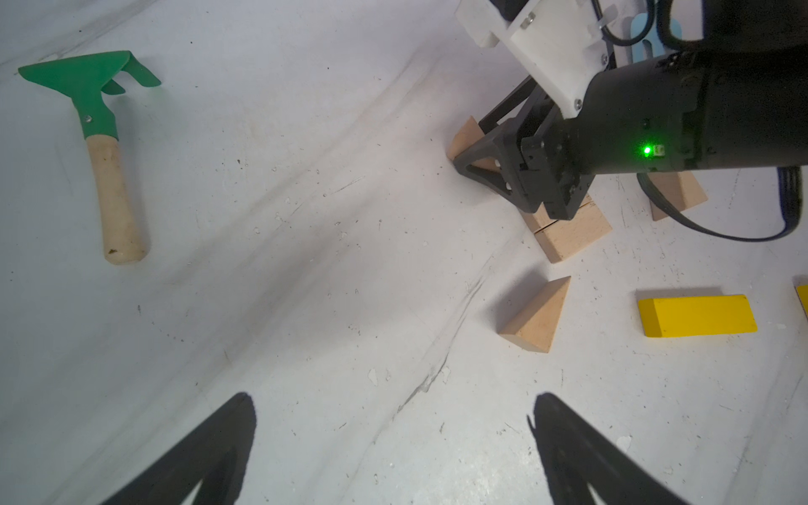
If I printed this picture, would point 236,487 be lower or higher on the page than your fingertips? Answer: lower
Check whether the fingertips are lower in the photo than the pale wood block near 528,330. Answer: yes
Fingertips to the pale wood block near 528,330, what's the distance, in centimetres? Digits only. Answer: 14.3
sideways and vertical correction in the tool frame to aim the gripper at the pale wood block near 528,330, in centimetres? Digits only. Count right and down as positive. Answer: 9.4, 5.3
